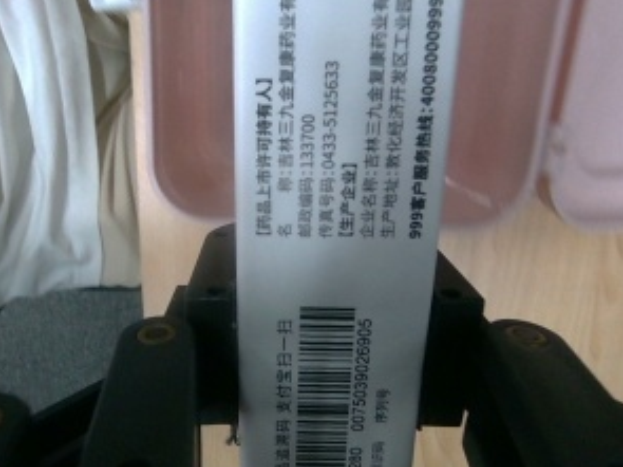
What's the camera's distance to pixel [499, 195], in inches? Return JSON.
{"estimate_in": 13.0}
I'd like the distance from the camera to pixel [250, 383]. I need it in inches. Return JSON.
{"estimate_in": 3.0}
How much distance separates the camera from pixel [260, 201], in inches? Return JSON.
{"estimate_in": 2.6}
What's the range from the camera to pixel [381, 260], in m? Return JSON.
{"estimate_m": 0.071}
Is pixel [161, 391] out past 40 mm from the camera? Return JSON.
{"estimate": true}
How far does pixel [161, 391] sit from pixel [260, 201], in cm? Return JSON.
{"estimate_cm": 2.9}
